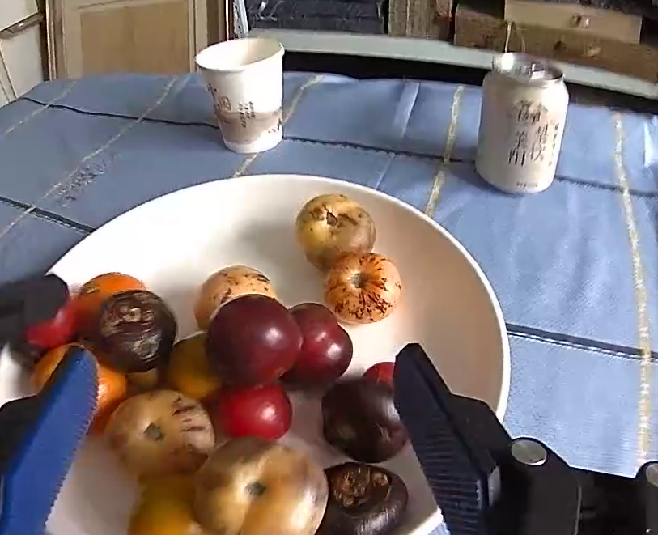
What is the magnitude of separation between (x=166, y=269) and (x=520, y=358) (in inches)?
8.60

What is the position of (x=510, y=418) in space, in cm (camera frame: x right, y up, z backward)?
(9.3, -7.6, -23.2)

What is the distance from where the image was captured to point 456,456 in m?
0.088

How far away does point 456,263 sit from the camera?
0.867 feet

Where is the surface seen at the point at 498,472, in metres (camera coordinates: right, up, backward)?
(0.031, -0.036, -0.079)

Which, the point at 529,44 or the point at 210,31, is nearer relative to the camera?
the point at 529,44

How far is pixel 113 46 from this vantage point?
3.967ft

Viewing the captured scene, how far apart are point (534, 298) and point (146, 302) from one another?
22.0cm

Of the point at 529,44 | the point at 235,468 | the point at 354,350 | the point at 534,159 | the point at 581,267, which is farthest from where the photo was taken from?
the point at 529,44

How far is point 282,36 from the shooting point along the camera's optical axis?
4.070ft

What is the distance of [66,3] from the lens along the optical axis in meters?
1.190

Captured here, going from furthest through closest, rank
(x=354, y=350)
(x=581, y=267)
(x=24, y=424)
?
(x=581, y=267) > (x=354, y=350) > (x=24, y=424)

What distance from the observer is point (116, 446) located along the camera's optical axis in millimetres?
189

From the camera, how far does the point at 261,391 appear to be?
0.204 meters

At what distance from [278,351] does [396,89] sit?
35.7 centimetres

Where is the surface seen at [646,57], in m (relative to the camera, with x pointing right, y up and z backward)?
(0.787, 0.468, -0.943)

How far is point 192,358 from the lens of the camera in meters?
0.215

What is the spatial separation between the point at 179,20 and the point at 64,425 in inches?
50.54

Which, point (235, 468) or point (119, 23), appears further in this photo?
point (119, 23)

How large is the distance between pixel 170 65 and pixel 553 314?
3.972 ft

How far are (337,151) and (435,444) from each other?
34.2 cm

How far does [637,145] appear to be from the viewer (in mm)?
383

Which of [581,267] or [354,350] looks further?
[581,267]
